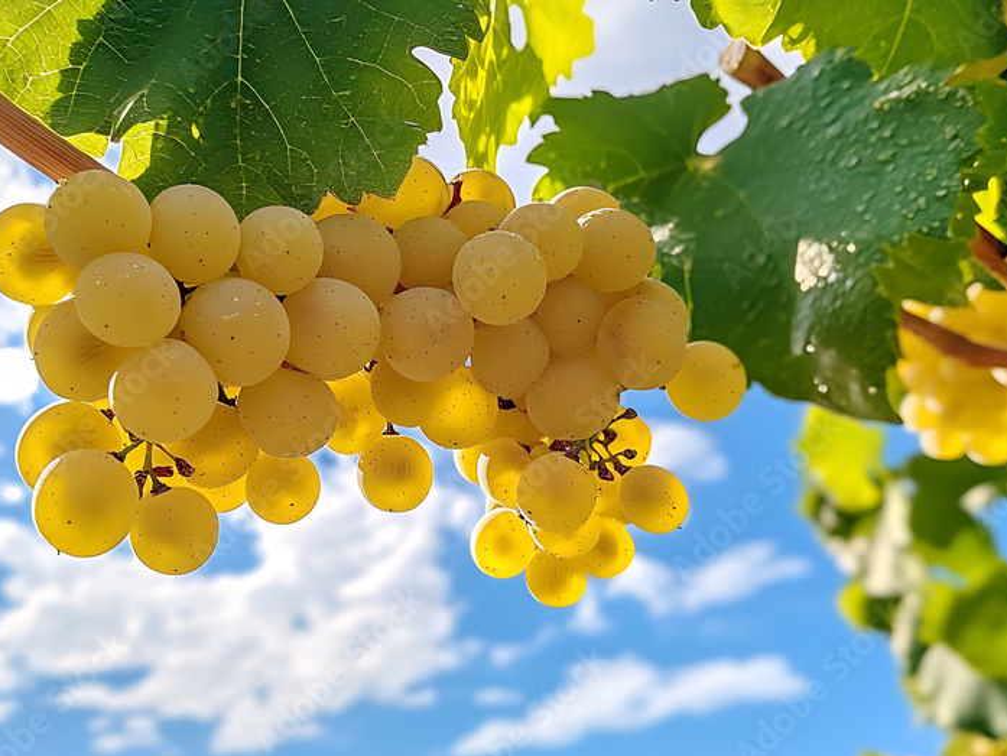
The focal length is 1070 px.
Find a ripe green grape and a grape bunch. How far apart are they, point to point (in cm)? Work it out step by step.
Ripe green grape: pixel (163, 392), depth: about 16.4 cm
Grape bunch: pixel (348, 366), depth: about 17.9 cm
Difference in the image plane: about 2.8 cm
Depth difference = 17.9 - 16.4 = 1.5 cm
Straight-line distance = sqrt(difference in the image plane^2 + depth difference^2) = sqrt(2.8^2 + 1.5^2) = 3.2 cm
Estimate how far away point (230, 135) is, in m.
0.208
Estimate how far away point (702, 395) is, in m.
0.227
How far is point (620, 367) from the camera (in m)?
0.202
